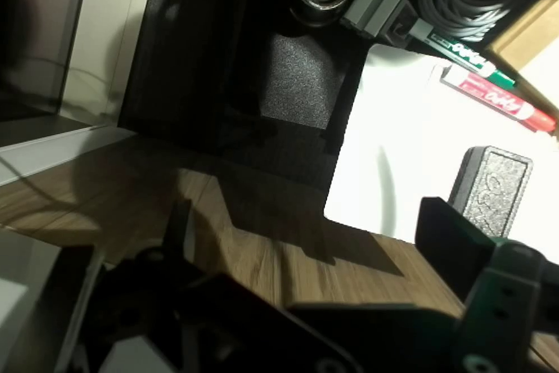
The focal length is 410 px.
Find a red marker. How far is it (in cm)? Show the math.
Location: (500, 97)
Edges: (445, 71), (554, 129)
Apparent span = sqrt((554 - 445)^2 + (129 - 71)^2) = 123 px
Physical span: about 12.5 cm
Depth = focal length * physical span / apparent span = 410 * 12.5 / 123 = 41.7 cm
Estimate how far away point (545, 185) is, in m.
0.435
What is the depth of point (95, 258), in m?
0.111
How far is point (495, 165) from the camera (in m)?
0.437
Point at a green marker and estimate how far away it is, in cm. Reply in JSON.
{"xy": [464, 55], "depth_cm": 43.2}
